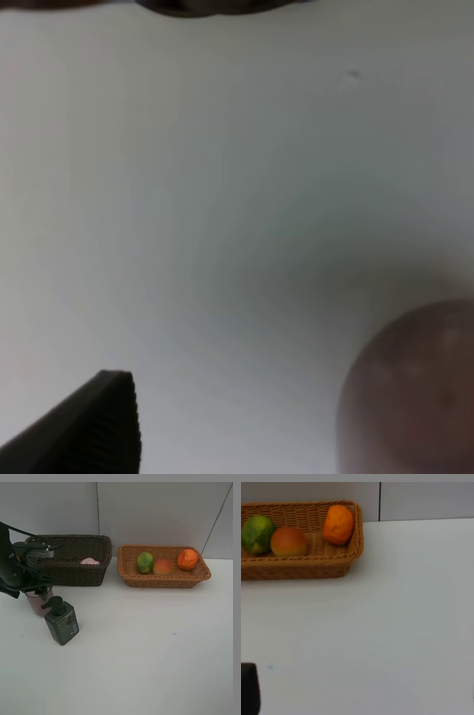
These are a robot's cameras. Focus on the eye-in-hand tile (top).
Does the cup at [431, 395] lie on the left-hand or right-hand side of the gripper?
right
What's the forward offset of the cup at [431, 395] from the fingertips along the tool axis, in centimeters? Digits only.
2.2
